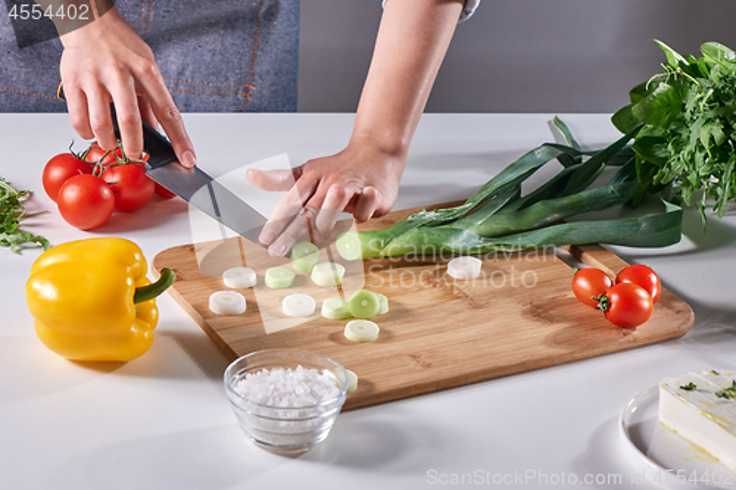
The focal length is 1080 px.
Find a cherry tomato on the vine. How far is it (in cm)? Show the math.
Position in the image: (627, 305)
Endpoints: (601, 302), (652, 308)
Apparent span = √((652 − 601)² + (308 − 302)²) = 51 px
Physical span ≈ 3.9 cm
Distance from the camera = focal length × physical span ÷ apparent span = 1080 × 3.9 ÷ 51 = 82.6 cm
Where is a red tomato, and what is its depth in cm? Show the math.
Position in the image: (86, 202)
Endpoints: (59, 190), (112, 211)
Apparent span = √((112 − 59)² + (211 − 190)²) = 57 px
Physical span ≈ 4.9 cm
Distance from the camera = focal length × physical span ÷ apparent span = 1080 × 4.9 ÷ 57 = 92.8 cm
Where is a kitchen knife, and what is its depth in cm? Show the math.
Position in the image: (193, 183)
Endpoints: (59, 84), (259, 234)
Apparent span = √((259 − 59)² + (234 − 84)²) = 250 px
Physical span ≈ 20.9 cm
Distance from the camera = focal length × physical span ÷ apparent span = 1080 × 20.9 ÷ 250 = 90.3 cm
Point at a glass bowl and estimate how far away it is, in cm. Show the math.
Position in the image: (287, 418)
Endpoints: (225, 387), (336, 415)
Apparent span = √((336 − 225)² + (415 − 387)²) = 114 px
Physical span ≈ 7.3 cm
Distance from the camera = focal length × physical span ÷ apparent span = 1080 × 7.3 ÷ 114 = 69.2 cm
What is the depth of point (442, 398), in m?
0.76
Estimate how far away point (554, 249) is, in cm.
96.0
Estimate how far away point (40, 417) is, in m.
0.72
